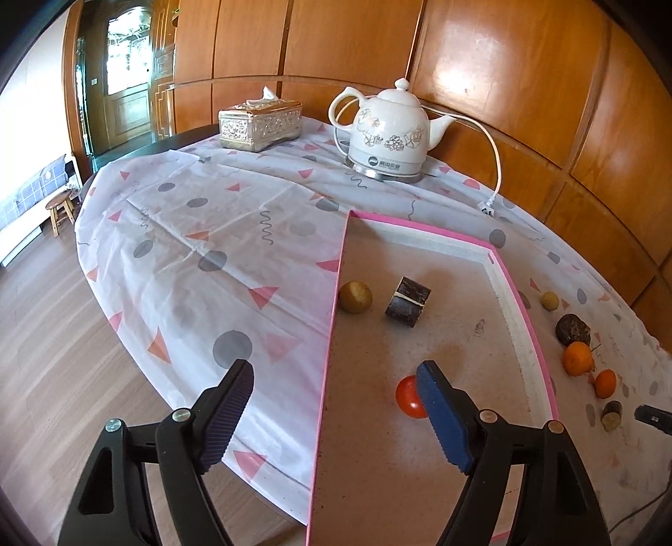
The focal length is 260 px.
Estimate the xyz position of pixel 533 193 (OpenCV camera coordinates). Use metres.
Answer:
(0.420, -0.209, 0.394)

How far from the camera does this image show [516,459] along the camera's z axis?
0.05m

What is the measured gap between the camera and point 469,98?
35.6 centimetres

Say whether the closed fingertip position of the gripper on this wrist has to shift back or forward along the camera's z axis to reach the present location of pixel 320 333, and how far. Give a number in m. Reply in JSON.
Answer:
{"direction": "forward", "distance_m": 0.064}

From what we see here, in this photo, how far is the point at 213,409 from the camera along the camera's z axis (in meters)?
0.07

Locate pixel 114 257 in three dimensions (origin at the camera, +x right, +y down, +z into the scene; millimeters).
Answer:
(-263, -43, 224)

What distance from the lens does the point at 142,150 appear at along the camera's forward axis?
0.47m

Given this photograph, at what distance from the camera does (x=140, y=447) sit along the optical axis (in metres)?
0.05

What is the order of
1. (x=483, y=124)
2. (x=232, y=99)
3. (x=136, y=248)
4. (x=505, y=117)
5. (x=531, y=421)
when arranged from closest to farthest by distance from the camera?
(x=531, y=421) < (x=136, y=248) < (x=505, y=117) < (x=483, y=124) < (x=232, y=99)

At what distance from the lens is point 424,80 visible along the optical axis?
38.1 cm

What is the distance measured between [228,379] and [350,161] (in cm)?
45.7

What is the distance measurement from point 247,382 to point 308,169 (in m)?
0.39

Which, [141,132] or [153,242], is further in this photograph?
[141,132]

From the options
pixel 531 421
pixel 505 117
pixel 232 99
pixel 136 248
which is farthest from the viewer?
pixel 232 99

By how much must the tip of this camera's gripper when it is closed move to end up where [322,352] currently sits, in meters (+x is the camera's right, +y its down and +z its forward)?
(-0.008, 0.009, 0.053)

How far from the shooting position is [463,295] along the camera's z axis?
0.24m

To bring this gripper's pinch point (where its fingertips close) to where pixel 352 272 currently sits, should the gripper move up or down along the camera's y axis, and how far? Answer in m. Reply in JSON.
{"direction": "up", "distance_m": 0.054}

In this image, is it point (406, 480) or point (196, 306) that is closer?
point (406, 480)

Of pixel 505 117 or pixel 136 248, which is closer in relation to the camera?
pixel 136 248

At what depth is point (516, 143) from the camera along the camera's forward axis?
359 mm

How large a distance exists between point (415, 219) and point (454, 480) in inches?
12.40

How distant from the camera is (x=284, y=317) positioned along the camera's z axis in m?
0.20

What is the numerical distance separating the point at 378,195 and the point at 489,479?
363 millimetres

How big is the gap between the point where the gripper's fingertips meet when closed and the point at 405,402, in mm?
60

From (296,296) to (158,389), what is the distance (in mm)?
147

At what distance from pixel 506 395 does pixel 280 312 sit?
0.20m

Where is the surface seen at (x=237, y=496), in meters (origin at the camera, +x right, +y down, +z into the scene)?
(-0.065, 0.138, 0.125)
